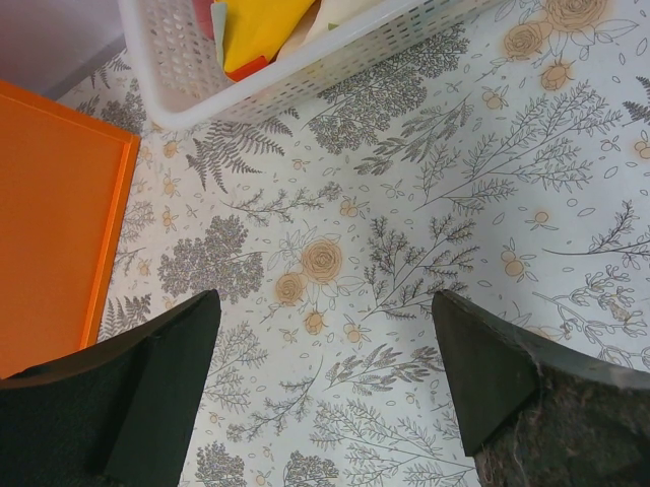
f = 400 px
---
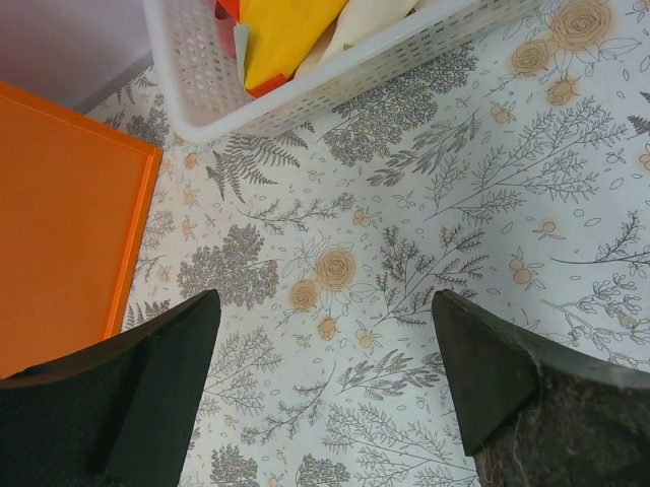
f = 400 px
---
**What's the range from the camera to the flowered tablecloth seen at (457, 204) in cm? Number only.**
33.0

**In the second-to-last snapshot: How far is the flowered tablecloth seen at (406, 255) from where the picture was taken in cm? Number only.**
32.8

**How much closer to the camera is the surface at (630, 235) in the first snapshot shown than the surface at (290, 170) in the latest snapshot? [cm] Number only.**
12.9

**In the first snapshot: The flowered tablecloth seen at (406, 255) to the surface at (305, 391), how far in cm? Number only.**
15.0

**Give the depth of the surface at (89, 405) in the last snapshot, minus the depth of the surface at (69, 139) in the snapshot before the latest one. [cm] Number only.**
-31.8

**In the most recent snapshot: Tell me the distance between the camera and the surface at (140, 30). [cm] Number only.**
49.6

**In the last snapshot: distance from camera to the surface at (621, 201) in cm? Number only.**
28.4

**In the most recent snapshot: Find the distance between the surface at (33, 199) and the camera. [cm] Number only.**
36.3

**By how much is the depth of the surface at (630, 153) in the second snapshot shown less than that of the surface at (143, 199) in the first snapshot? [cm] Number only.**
15.9

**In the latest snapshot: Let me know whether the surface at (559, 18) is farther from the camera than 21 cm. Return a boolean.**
true

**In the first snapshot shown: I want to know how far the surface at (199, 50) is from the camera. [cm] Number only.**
36.6

